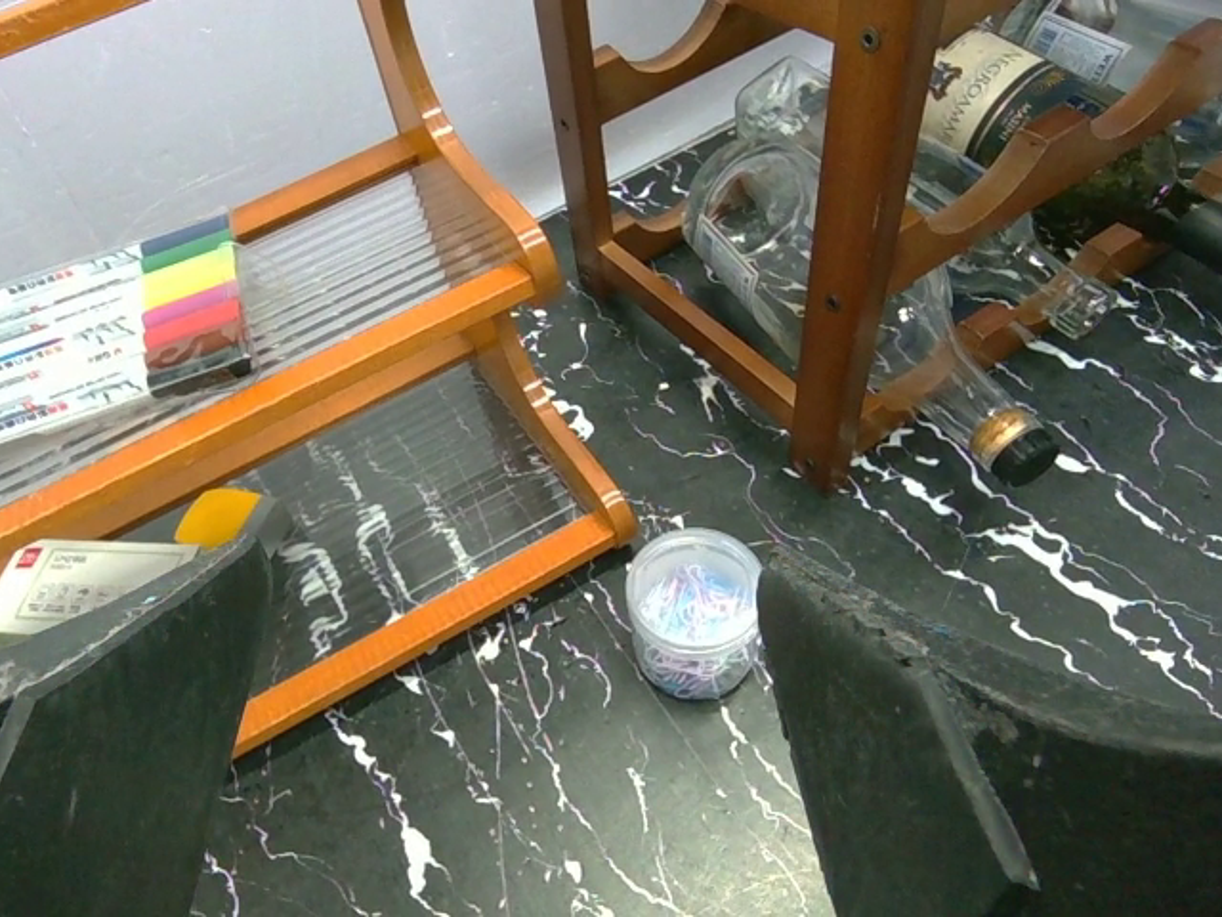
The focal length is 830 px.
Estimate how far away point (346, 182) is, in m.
0.404
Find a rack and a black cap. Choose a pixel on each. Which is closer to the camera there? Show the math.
Rack: pixel (886, 243), depth ~ 31.0 cm
Black cap: pixel (1032, 449), depth ~ 36.0 cm
Comparison: 31.0 < 36.0
Closer to the camera: rack
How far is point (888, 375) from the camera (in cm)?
41.5
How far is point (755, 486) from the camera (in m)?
0.441
